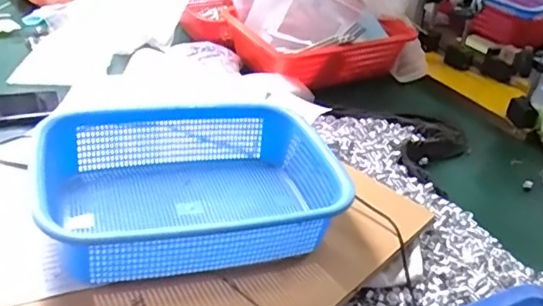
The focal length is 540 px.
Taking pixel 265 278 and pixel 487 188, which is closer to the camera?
pixel 265 278

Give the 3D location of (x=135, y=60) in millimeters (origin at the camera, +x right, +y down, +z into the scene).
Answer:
(-205, -138, 818)

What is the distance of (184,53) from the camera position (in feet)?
2.98

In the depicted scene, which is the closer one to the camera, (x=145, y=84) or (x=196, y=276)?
(x=196, y=276)

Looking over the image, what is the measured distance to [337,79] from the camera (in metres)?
0.98

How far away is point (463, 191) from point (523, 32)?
492mm

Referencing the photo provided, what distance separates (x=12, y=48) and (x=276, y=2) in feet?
1.67

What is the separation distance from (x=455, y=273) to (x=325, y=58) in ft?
1.41

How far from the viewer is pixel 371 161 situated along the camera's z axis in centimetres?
74.8

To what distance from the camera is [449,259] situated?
593 millimetres

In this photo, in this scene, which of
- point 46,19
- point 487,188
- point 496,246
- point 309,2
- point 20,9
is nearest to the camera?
point 496,246

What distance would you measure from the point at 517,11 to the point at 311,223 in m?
0.78

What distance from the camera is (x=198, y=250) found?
1.541 feet

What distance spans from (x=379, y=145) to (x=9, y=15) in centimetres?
81.4

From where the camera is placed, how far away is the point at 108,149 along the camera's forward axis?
0.60 m

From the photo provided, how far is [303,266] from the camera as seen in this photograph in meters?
0.53

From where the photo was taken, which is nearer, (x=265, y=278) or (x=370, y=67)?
(x=265, y=278)

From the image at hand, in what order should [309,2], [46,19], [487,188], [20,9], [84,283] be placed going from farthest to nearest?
[20,9]
[46,19]
[309,2]
[487,188]
[84,283]

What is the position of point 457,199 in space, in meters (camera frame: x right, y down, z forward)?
(0.252, 0.063, 0.729)

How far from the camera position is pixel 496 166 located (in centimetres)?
83.6

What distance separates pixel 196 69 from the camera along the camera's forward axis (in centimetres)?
85.5

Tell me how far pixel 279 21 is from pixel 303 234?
50.9 cm

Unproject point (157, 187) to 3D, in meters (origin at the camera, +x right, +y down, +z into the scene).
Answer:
(-0.124, 0.037, 0.589)
